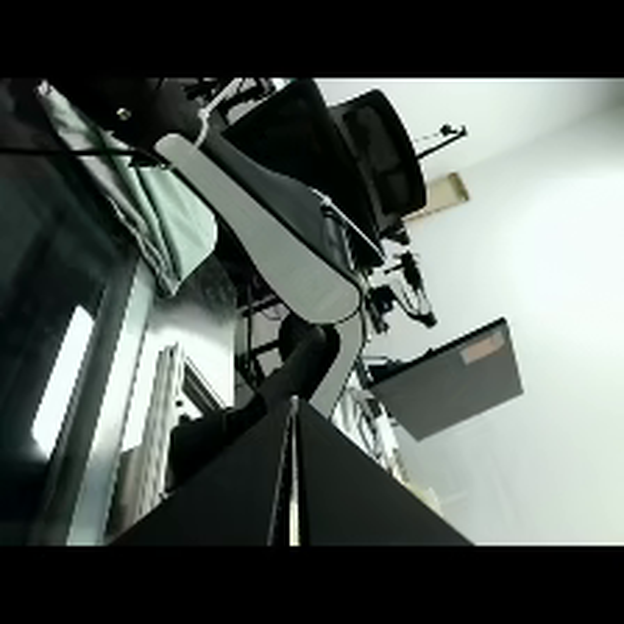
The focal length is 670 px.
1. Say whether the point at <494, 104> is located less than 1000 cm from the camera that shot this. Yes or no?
yes
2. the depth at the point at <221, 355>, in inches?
42.8 in
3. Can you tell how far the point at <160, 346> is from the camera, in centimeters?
88.7 cm
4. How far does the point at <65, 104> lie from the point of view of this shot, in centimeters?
81.5 cm
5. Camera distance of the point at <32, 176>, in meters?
0.730 m
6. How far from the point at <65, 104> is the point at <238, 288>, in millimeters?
1054 mm
